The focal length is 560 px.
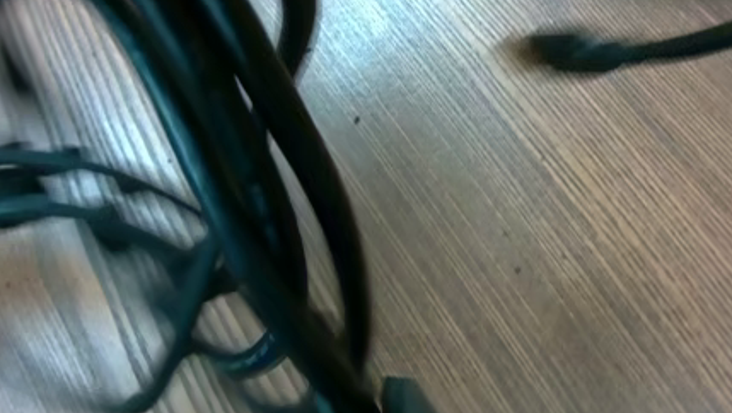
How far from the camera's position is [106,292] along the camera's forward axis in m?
0.31

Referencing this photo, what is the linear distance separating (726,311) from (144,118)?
32.0cm

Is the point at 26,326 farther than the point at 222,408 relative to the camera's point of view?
Yes

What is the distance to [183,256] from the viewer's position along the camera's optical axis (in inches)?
12.12

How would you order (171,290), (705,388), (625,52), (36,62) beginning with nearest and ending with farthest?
(705,388)
(625,52)
(171,290)
(36,62)

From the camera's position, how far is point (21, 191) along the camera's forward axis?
33.8 cm

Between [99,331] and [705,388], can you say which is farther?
[99,331]

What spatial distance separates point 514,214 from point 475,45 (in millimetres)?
92

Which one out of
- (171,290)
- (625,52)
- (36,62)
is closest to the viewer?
(625,52)

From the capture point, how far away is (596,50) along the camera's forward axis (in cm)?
27.8

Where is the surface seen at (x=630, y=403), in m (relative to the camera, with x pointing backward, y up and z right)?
(-0.249, -0.089, 0.120)

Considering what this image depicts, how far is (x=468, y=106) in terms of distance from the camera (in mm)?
287

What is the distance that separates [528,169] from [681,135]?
0.240ft

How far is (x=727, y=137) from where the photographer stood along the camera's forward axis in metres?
0.26

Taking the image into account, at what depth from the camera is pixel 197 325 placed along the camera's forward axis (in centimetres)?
29.9

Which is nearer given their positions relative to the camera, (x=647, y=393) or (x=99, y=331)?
(x=647, y=393)

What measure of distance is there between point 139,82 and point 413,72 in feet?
0.55

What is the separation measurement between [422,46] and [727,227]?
0.566 ft

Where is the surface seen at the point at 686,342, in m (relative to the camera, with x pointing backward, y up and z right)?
(-0.248, -0.061, 0.145)

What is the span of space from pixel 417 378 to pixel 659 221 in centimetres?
13.7

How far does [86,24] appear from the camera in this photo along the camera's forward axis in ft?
1.14

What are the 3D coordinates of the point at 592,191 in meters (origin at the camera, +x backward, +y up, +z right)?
(-0.268, 0.007, 0.110)

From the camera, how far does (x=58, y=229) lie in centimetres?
32.7
